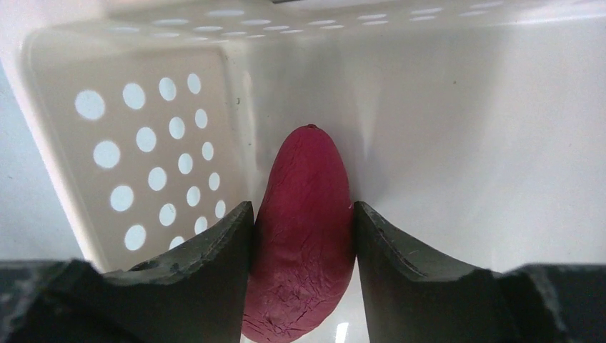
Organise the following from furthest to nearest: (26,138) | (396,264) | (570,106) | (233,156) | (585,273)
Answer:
1. (26,138)
2. (233,156)
3. (570,106)
4. (396,264)
5. (585,273)

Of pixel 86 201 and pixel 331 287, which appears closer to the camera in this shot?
pixel 86 201

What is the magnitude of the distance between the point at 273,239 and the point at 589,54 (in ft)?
0.430

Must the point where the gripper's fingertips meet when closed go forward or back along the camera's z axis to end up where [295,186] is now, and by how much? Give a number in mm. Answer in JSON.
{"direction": "back", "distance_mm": 25}

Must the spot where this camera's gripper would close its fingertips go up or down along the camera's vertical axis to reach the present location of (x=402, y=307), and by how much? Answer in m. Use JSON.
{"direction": "down", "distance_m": 0.017}

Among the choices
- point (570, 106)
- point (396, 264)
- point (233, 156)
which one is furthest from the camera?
point (233, 156)

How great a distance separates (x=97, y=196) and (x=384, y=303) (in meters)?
0.093

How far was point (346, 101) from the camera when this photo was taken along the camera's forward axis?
0.437ft

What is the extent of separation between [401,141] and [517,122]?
0.044 meters

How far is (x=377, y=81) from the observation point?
0.415ft

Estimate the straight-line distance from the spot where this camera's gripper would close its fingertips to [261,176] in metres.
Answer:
0.029

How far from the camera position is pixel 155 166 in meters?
0.110

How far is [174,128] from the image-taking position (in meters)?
0.116

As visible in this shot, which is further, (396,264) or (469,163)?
(469,163)

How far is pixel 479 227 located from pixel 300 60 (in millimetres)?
110

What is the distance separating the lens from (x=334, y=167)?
13.0 centimetres

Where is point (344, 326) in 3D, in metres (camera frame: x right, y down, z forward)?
(0.024, 0.093, 0.184)

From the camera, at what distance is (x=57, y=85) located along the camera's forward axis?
0.261 ft

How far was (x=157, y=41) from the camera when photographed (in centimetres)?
10.1

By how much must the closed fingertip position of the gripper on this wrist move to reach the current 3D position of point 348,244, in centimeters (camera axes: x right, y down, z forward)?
(1.9, 1.3, -1.9)

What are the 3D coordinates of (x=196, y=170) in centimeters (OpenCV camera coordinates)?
(-4.6, -0.1, 13.0)

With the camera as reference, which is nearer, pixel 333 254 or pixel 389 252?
pixel 389 252

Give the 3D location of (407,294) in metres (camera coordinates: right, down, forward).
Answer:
(0.024, 0.029, 0.073)

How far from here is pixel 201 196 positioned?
0.439 ft

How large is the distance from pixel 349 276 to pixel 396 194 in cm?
4.4

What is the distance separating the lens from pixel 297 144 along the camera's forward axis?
130mm

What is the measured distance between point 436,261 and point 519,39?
0.088 metres
